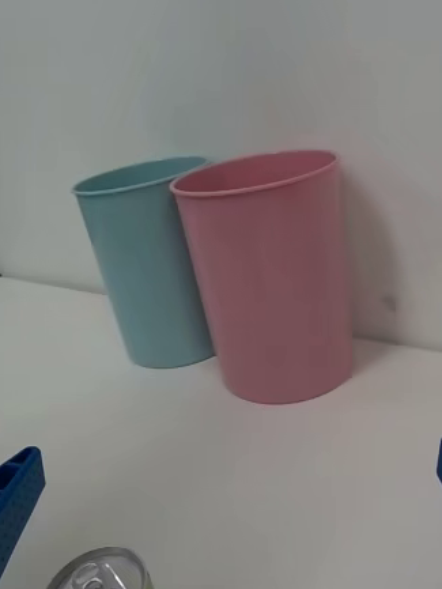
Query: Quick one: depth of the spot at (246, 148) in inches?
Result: around 24.4 inches
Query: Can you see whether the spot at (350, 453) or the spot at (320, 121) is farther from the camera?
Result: the spot at (320, 121)
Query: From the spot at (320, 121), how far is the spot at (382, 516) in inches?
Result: around 14.9 inches
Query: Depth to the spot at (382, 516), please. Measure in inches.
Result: around 15.1 inches
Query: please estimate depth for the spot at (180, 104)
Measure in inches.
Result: around 25.7 inches
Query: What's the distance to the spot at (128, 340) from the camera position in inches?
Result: around 26.0 inches
